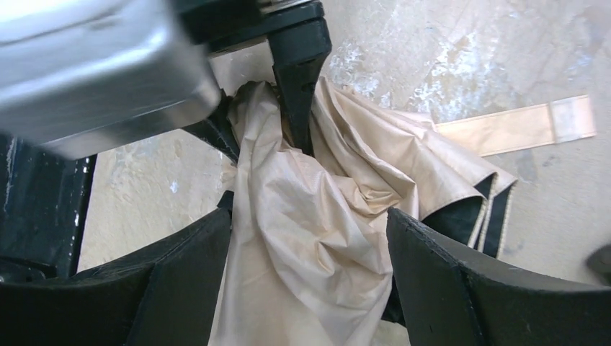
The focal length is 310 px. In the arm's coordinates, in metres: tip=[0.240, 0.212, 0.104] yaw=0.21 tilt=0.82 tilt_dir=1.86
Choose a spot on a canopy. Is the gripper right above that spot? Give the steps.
Canopy: pixel (309, 238)
Where the gripper would land: (308, 231)
Error right in the picture ≈ 0.000 m
Error up in the picture ≈ -0.004 m
Picture right, in the arm's axes = (cos(yaw), sin(yaw)) = (cos(0.21), sin(0.21)) = (0.978, 0.208)
Picture up, in the arm's axes = (-sin(yaw), cos(yaw)) = (-0.208, 0.978)
Move = error right × picture right + error up × picture up = 0.000 × (0.978, 0.208) + (-0.004) × (-0.208, 0.978) = (0.001, -0.004) m
New position = tip + move = (0.240, 0.212) + (0.001, -0.004) = (0.241, 0.208) m
Length of the move = √(0.001² + (-0.004)²) = 0.004 m
Lined up (within 0.02 m)? 0.004 < 0.02, so yes
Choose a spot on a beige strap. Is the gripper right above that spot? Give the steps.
Beige strap: pixel (519, 125)
Where the gripper would land: (308, 231)
Error right in the picture ≈ 0.145 m
Error up in the picture ≈ 0.064 m
Picture right, in the arm's axes = (cos(yaw), sin(yaw)) = (cos(0.21), sin(0.21)) = (0.978, 0.208)
Picture up, in the arm's axes = (-sin(yaw), cos(yaw)) = (-0.208, 0.978)
Move = error right × picture right + error up × picture up = 0.145 × (0.978, 0.208) + 0.064 × (-0.208, 0.978) = (0.128, 0.093) m
New position = tip + move = (0.240, 0.212) + (0.128, 0.093) = (0.368, 0.305) m
Length of the move = √(0.128² + 0.093²) = 0.158 m
Lined up (within 0.02 m)? 0.158 ≥ 0.02, so no
